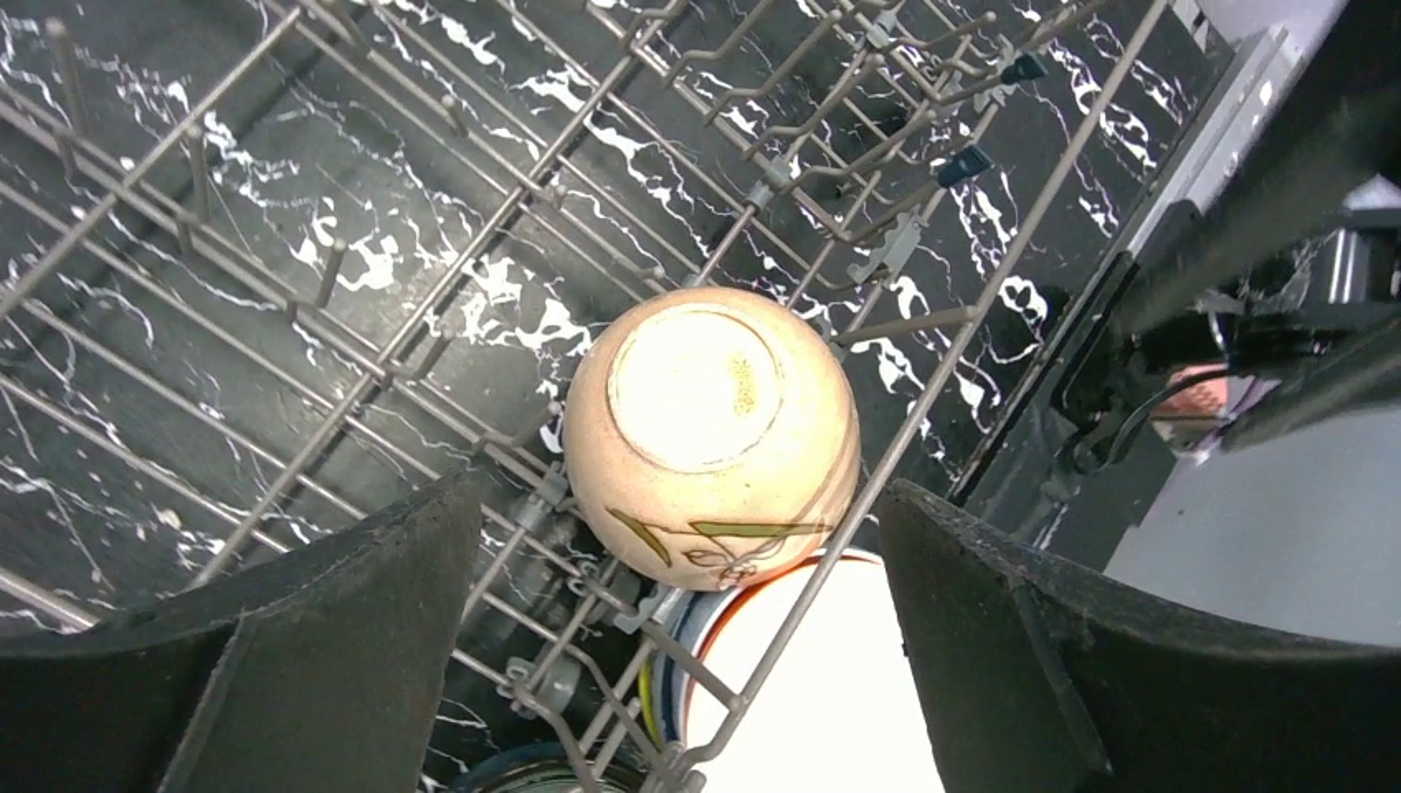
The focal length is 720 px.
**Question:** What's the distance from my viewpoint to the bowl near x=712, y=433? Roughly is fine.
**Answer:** 23 cm

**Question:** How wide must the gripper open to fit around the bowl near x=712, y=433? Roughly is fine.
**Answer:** 10 cm

